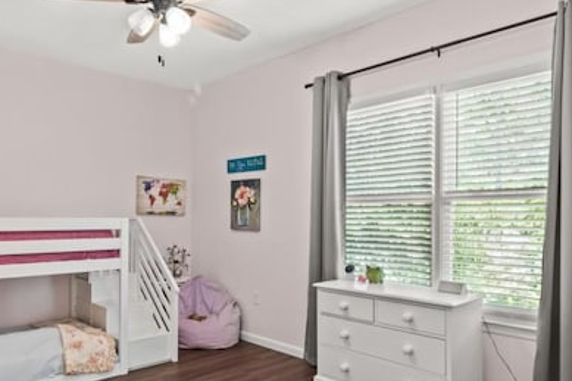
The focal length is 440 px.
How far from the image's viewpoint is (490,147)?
10.3 ft

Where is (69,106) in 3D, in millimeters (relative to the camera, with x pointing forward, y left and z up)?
(4356, 2201, 846)

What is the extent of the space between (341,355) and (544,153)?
1.84 meters

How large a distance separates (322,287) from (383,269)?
57 centimetres

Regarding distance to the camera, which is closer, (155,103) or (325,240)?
(325,240)

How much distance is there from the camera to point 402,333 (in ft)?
9.45

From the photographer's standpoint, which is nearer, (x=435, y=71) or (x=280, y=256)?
(x=435, y=71)

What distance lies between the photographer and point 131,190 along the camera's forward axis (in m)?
4.80

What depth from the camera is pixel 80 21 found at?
3463 mm

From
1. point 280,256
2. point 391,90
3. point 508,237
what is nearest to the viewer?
point 508,237

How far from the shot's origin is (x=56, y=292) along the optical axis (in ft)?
13.3

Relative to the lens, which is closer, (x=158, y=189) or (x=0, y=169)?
(x=0, y=169)

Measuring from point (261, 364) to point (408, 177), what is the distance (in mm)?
2037

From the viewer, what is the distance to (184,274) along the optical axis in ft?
16.9

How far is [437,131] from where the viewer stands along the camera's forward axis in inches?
134

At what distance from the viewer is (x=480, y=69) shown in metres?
3.19

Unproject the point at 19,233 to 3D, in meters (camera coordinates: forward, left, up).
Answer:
(3.08, 1.99, -0.32)

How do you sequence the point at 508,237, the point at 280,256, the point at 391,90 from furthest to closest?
the point at 280,256, the point at 391,90, the point at 508,237

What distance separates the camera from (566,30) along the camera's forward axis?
2773mm

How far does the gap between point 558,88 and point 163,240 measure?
12.8 feet

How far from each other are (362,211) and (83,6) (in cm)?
269

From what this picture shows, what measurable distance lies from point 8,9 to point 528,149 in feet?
12.3

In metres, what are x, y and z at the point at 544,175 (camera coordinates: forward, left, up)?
(2.91, -1.56, 0.07)
